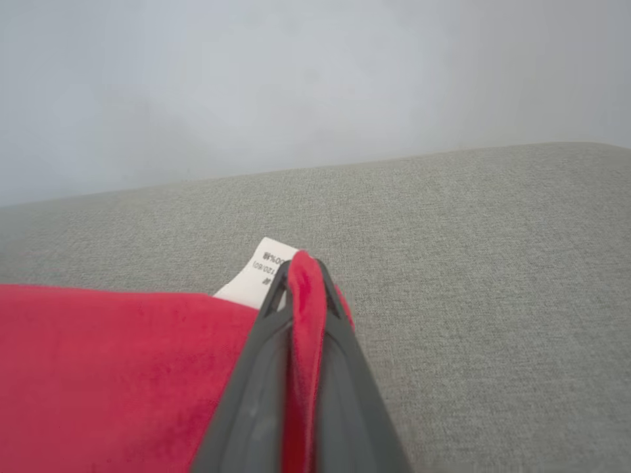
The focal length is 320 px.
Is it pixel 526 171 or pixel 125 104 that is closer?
pixel 526 171

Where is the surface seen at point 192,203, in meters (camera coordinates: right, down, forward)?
(-0.108, -0.029, 0.285)

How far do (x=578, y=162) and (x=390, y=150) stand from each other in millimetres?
237

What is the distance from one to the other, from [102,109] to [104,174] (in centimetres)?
10.4

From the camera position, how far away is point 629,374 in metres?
0.13

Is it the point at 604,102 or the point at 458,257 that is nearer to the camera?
the point at 458,257

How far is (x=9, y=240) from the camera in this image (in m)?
0.28

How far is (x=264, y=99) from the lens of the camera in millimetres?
432

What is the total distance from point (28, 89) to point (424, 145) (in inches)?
21.23

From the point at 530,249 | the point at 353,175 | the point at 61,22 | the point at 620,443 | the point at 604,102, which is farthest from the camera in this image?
the point at 604,102

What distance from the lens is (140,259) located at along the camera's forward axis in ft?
0.74

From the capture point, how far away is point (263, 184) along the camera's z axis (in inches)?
11.80

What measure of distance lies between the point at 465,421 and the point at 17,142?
64.5 centimetres

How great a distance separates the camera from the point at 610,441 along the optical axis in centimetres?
10.9

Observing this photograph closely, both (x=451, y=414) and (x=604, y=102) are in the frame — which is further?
(x=604, y=102)

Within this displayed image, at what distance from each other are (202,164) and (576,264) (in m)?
0.46

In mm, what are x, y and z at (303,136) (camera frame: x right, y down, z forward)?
(-16, -139, 461)

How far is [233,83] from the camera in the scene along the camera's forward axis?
421 mm

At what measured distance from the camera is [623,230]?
7.66 inches

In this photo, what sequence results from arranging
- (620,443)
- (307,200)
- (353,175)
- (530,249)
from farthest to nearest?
(353,175)
(307,200)
(530,249)
(620,443)

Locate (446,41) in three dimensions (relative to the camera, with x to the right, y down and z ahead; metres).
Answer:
(0.152, -0.226, 0.388)

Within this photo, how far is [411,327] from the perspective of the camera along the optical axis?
6.09 inches

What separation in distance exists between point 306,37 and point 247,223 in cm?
26.7
